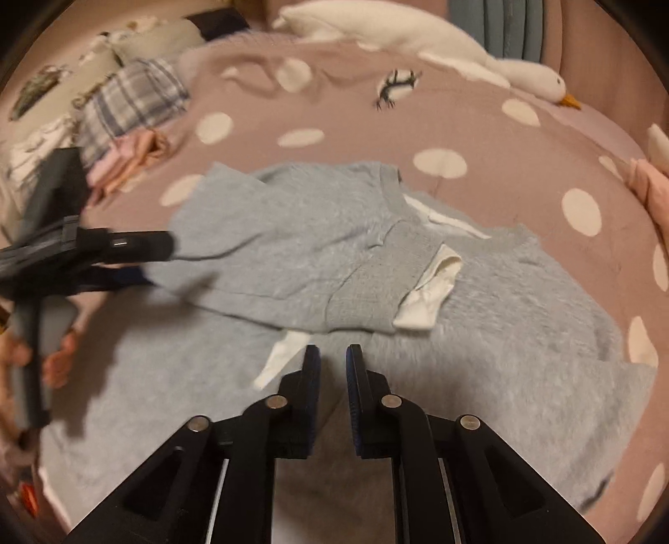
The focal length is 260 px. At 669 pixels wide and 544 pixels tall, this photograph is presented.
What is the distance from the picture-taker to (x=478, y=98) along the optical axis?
0.240m

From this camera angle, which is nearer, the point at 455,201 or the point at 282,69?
the point at 455,201

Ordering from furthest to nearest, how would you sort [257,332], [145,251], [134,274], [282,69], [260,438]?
[282,69] → [134,274] → [257,332] → [145,251] → [260,438]

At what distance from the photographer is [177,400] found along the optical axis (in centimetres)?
13.4

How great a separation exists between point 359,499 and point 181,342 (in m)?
0.155

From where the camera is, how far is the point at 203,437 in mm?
61

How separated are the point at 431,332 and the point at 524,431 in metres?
0.091

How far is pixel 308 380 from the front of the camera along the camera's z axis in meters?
0.095

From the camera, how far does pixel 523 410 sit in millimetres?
111

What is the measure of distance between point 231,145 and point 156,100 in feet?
1.774

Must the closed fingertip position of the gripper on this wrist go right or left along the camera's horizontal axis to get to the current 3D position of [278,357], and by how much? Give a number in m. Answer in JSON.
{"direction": "left", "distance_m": 0.034}

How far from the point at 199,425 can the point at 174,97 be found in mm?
922

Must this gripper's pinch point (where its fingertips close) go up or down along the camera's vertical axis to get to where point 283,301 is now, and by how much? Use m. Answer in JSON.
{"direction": "up", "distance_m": 0.027}

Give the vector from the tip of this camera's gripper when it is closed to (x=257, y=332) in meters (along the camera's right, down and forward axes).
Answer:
(-0.051, -0.006, 0.033)

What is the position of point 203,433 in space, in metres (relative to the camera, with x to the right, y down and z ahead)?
(-0.040, 0.045, 0.062)

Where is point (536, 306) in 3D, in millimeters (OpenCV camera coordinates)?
(153, 15, 150)

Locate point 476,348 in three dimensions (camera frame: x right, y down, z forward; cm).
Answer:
(8.9, 3.9, 13.9)

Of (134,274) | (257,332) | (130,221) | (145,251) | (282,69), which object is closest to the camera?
(145,251)

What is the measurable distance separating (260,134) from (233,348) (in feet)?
1.073

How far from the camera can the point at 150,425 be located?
0.402ft

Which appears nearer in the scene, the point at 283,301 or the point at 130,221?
the point at 283,301

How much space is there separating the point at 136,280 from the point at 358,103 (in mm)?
369

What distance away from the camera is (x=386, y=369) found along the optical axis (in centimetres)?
13.9

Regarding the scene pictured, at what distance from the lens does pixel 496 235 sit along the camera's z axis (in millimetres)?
189

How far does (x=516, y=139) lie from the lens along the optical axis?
0.715 feet

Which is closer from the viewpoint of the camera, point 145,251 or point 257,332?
point 145,251

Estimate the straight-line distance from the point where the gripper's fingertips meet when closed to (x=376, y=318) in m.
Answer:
0.034
